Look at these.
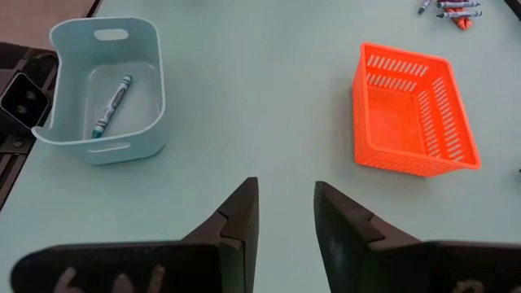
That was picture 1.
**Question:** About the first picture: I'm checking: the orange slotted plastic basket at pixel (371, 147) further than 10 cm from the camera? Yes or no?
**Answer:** Yes.

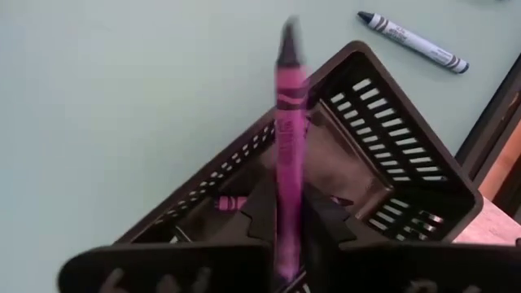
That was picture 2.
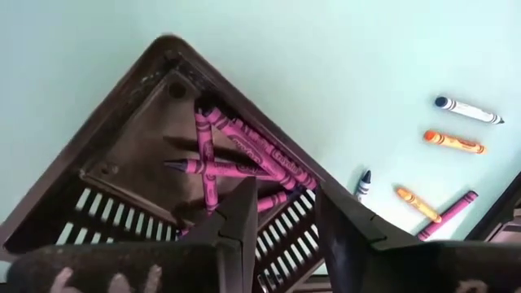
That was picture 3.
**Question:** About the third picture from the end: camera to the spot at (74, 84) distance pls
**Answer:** 28.2 cm.

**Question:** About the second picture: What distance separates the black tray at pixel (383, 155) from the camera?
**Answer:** Approximately 17.7 cm.

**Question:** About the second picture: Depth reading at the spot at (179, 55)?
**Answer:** About 17.9 cm.

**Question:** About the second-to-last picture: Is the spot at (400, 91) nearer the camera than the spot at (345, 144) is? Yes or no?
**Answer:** Yes.

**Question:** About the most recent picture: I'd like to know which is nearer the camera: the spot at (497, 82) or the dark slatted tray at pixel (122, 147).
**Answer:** The dark slatted tray at pixel (122, 147), by the look of it.

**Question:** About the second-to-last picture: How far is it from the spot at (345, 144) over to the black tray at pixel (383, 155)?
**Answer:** Approximately 2.6 cm.

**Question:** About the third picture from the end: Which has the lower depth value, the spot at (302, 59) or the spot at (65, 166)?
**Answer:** The spot at (65, 166) is nearer the lens.

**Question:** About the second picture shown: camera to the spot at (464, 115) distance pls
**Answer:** I'd estimate 22.1 cm.

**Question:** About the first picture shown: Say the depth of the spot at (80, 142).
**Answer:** Approximately 21.4 cm.

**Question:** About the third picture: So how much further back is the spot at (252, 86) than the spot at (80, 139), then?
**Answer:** Roughly 7.0 cm.

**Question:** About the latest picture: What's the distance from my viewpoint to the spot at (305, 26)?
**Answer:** It's 15.6 cm away.

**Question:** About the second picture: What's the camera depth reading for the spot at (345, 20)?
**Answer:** Somewhere near 20.1 cm.

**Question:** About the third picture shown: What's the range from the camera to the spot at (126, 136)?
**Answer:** 15.0 cm from the camera.

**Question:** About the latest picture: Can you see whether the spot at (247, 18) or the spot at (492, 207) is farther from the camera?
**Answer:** My answer is the spot at (492, 207).

